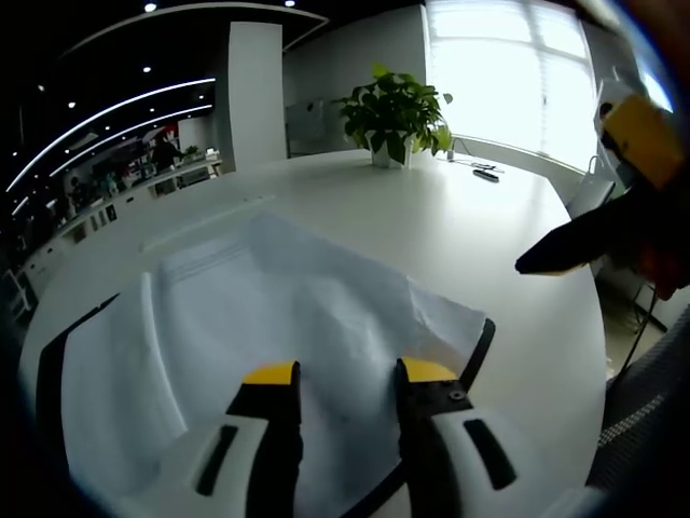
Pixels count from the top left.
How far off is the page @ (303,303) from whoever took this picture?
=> Close to 0.163 m.
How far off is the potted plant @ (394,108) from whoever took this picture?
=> Close to 0.545 m.
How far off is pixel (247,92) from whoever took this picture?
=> Close to 1.919 m.
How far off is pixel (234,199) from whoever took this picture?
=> Close to 0.458 m.
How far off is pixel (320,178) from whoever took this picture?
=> Close to 0.568 m.
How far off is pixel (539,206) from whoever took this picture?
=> Close to 0.416 m.
